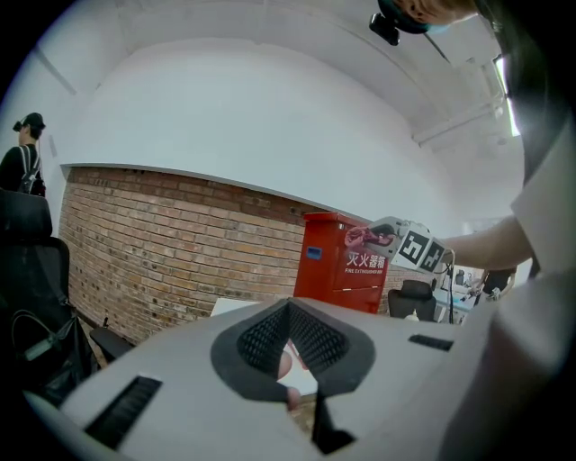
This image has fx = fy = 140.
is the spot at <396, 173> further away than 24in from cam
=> yes
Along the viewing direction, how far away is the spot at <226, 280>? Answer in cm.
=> Maybe 77cm.
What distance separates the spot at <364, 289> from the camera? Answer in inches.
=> Somewhere near 17in.
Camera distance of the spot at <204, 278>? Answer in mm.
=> About 732mm from the camera.
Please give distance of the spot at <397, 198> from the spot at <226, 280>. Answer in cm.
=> I'd say 154cm.
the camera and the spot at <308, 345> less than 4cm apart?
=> no
